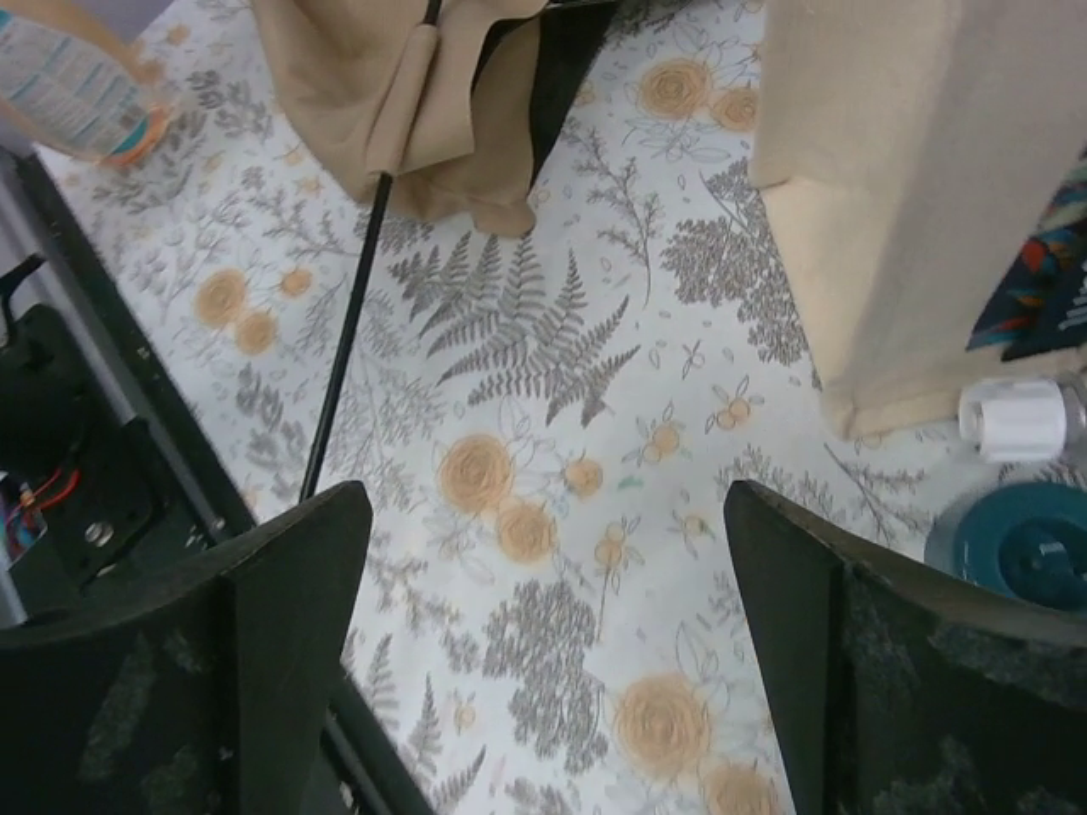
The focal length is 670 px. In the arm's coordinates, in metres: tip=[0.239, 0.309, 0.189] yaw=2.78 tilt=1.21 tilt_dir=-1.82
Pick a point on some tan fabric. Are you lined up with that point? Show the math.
Tan fabric: at (337, 51)
Spot straight below the gripper: (655, 571)
Offset right in the image: about -0.175 m
Offset up in the image: about 0.321 m
Image right, in the arm's axes = (cos(yaw), sin(yaw)) = (cos(2.78), sin(2.78)) = (-0.935, 0.354)
Image up, in the arm's axes = (-sin(yaw), cos(yaw)) = (-0.354, -0.935)
Move = offset right * image right + offset up * image up = -0.175 * (-0.935, 0.354) + 0.321 * (-0.354, -0.935) = (0.050, -0.362) m
Target = tip + move = (0.239, 0.309) + (0.050, -0.362) = (0.289, -0.053) m
Distance to move = sqrt(0.050^2 + (-0.362)^2) = 0.365 m
Lined up (within 0.02 m)? 0.365 >= 0.02, so no
